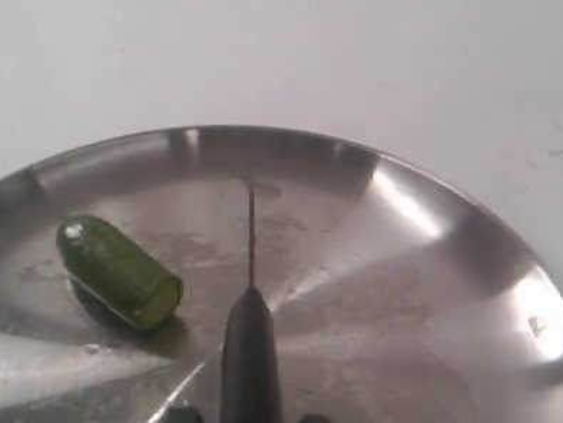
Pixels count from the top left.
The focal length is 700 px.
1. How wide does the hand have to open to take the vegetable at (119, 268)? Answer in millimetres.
I'd say 25 mm.
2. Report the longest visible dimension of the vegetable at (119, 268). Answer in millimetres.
around 56 mm
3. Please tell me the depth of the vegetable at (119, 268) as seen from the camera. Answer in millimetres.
I'd estimate 255 mm.
